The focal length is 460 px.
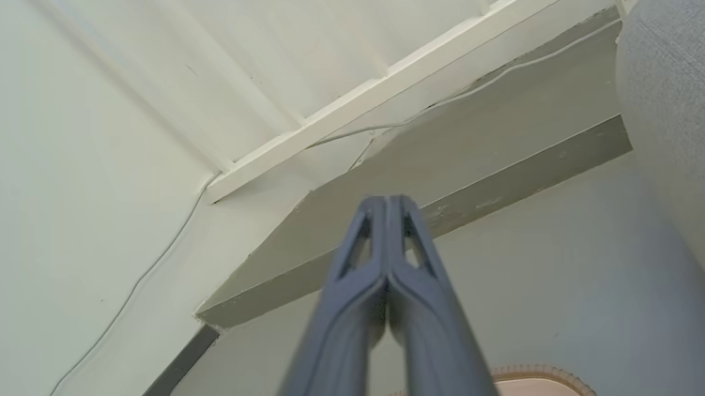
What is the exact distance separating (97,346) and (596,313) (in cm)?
81.5

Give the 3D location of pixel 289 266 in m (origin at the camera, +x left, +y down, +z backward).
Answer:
(0.113, 0.124, -0.849)

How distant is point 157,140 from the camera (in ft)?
2.765

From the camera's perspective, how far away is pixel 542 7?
63.4 cm

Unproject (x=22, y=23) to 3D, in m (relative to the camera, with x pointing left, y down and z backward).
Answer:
(0.519, -0.274, -0.714)

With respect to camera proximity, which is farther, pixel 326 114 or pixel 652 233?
pixel 326 114

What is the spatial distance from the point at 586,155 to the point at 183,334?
0.795m

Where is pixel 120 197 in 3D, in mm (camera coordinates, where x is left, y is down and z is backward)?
(410, -1, -827)

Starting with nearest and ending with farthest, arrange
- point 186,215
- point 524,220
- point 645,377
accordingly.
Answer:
point 645,377, point 524,220, point 186,215

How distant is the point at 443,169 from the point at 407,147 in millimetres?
142

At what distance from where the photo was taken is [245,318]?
934 millimetres

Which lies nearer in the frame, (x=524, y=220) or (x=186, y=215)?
(x=524, y=220)

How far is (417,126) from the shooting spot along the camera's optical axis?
3.006 ft

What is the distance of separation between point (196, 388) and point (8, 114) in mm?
574

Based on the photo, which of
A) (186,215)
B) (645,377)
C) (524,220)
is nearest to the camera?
(645,377)

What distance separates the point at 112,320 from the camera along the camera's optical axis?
853 mm

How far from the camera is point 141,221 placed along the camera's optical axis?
85.2 cm

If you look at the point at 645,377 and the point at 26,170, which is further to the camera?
the point at 26,170

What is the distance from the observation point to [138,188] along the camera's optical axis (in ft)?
2.752

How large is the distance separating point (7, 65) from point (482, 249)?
2.570 ft

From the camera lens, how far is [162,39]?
817 millimetres

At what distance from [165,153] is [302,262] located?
32.3 cm

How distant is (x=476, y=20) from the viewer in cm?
66.3
